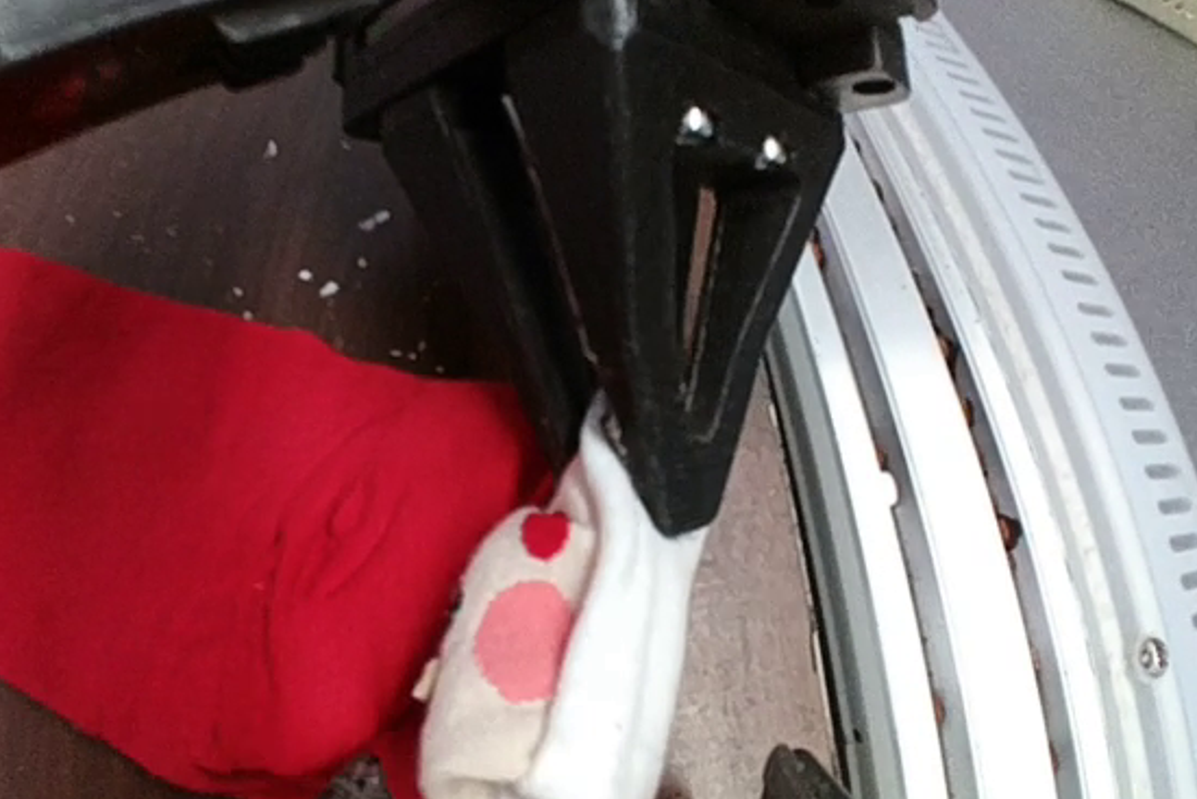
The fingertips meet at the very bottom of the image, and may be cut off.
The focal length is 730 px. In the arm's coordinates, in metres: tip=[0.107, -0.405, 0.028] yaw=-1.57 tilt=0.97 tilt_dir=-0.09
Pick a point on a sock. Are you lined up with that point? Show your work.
Sock: pixel (556, 691)
Where the gripper would land if lowered vertically: (580, 786)
Offset right in the image: about -0.005 m
Offset up in the image: about 0.011 m
Image right, in the arm's axes = (cos(yaw), sin(yaw)) = (cos(-1.57), sin(-1.57)) = (0.001, -1.000)
Image up, in the arm's axes = (-sin(yaw), cos(yaw)) = (1.000, 0.001)
Move = offset right * image right + offset up * image up = -0.005 * (0.001, -1.000) + 0.011 * (1.000, 0.001) = (0.011, 0.005) m
New position = tip + move = (0.107, -0.405) + (0.011, 0.005) = (0.118, -0.400) m
Length of the move = sqrt(0.011^2 + 0.005^2) = 0.012 m
Lined up (within 0.02 m)? 0.012 < 0.02, so yes
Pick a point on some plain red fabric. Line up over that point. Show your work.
Plain red fabric: pixel (196, 523)
Where the gripper would land if lowered vertically: (580, 786)
Offset right in the image: about -0.067 m
Offset up in the image: about 0.040 m
Image right, in the arm's axes = (cos(yaw), sin(yaw)) = (cos(-1.57), sin(-1.57)) = (0.001, -1.000)
Image up, in the arm's axes = (-sin(yaw), cos(yaw)) = (1.000, 0.001)
Move = offset right * image right + offset up * image up = -0.067 * (0.001, -1.000) + 0.040 * (1.000, 0.001) = (0.040, 0.067) m
New position = tip + move = (0.107, -0.405) + (0.040, 0.067) = (0.147, -0.338) m
Length of the move = sqrt(0.040^2 + 0.067^2) = 0.078 m
Already lined up (within 0.02 m)? 0.078 >= 0.02, so no
